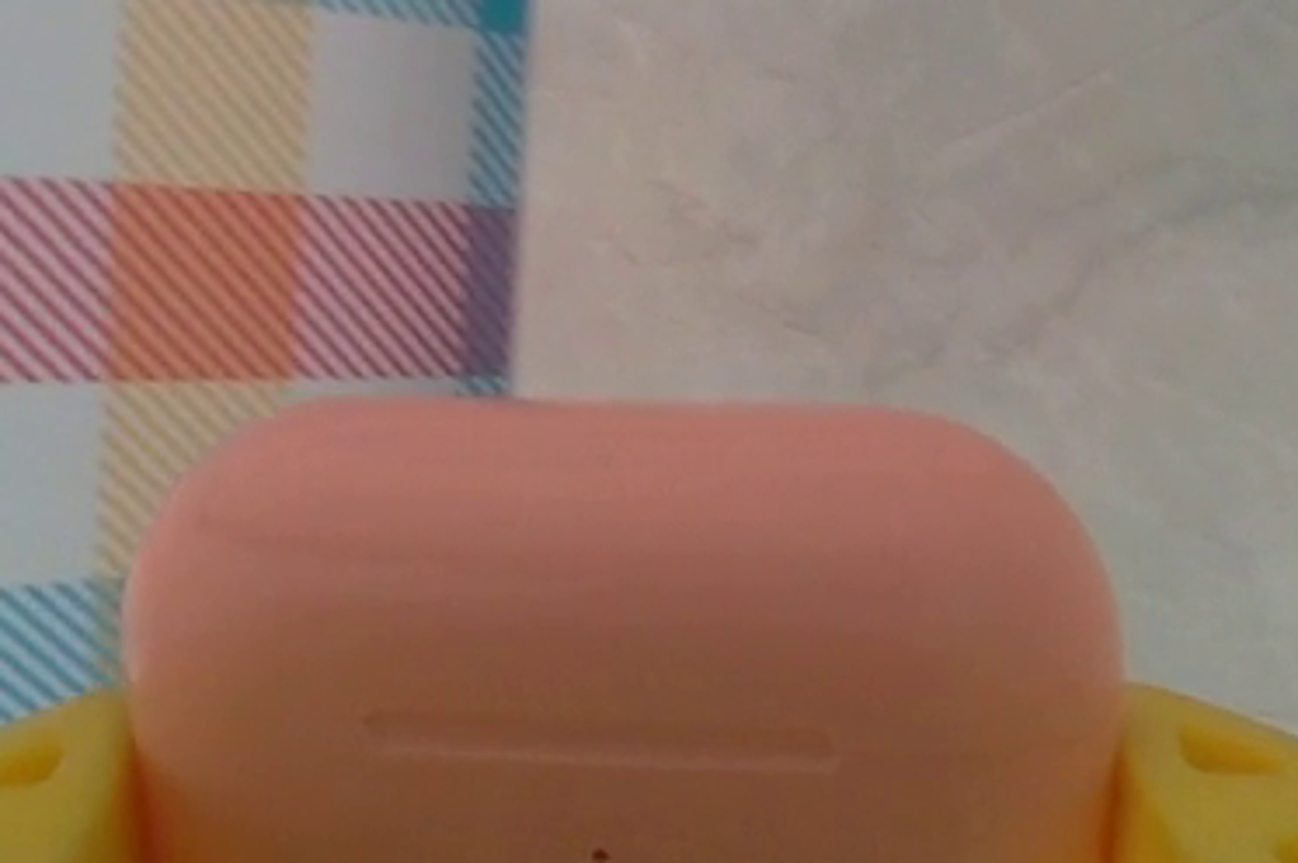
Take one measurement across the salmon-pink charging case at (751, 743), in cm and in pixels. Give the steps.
Actual span ~ 5.7 cm
Edge pixels: (136, 738), (1114, 746)
Span in the image = sqrt((1114 - 136)**2 + (746 - 738)**2) = 978 px
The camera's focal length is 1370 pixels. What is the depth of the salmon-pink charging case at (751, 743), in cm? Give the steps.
Depth = focal length * actual span / span in the image = 1370 * 5.7 / 978 = 8.0 cm
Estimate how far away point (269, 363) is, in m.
0.63
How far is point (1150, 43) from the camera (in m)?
0.34
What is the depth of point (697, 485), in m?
0.08
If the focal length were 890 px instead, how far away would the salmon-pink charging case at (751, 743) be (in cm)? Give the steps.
Depth = focal length * actual span / span in the image = 890 * 5.7 / 978 = 5.2 cm
